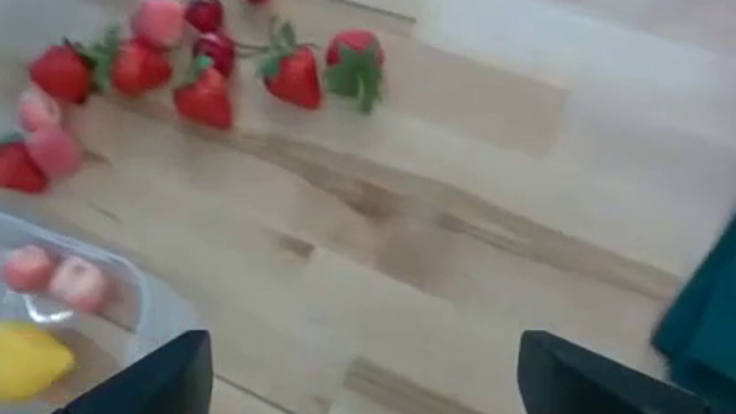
Could a parallel gripper set to 0.062 metres close around the strawberry at (201, 95)? Answer yes or no.
Yes.
distance from camera to the strawberry at (201, 95)?
Around 0.33 metres.
